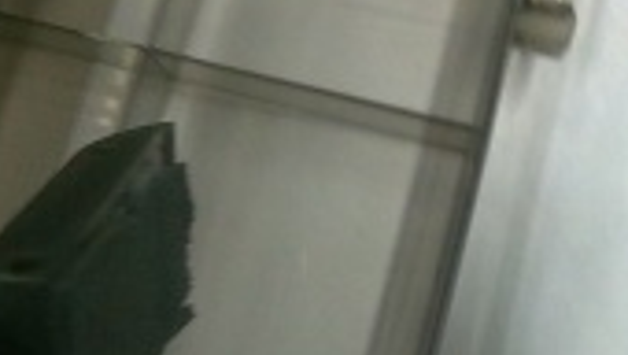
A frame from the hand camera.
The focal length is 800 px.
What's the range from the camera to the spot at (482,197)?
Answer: 15.7 centimeters
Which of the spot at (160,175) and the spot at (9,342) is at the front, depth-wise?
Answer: the spot at (9,342)
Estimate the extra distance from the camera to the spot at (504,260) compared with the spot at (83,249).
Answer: 8.1 centimeters
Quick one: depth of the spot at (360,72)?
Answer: 16.5 centimeters
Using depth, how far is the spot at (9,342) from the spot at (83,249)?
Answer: 1.0 centimeters
